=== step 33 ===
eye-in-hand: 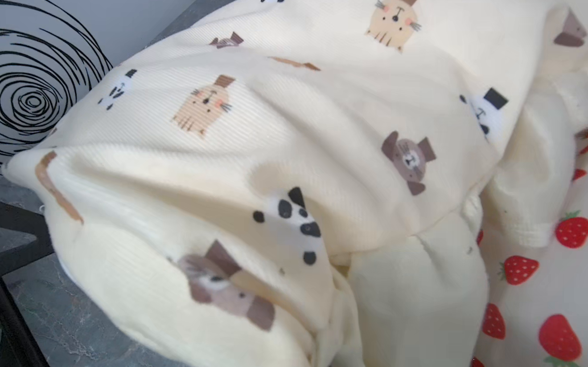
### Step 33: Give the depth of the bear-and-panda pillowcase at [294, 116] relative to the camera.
147 millimeters.

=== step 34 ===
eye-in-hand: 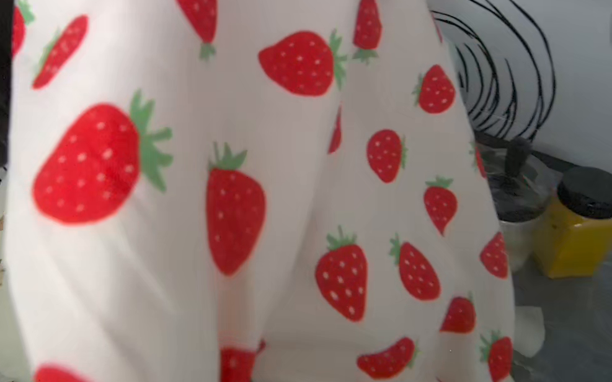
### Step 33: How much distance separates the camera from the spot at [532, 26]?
179 millimeters.

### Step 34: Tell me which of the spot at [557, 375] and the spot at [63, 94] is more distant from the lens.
The spot at [557, 375].

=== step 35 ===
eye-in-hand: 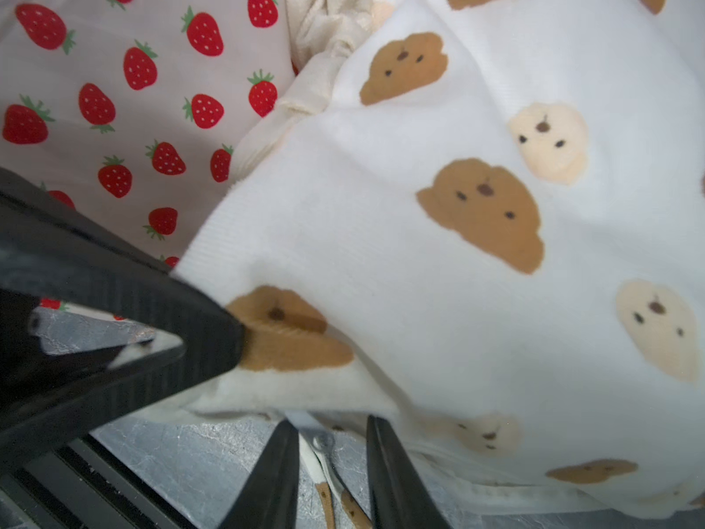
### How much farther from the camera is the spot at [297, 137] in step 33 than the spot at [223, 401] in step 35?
45 millimeters.

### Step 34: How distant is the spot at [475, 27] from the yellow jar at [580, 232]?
254 millimeters.

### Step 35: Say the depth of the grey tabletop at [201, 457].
231 millimeters.

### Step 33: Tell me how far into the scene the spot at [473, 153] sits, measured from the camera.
164 millimeters.

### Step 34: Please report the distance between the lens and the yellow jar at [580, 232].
432 millimeters.

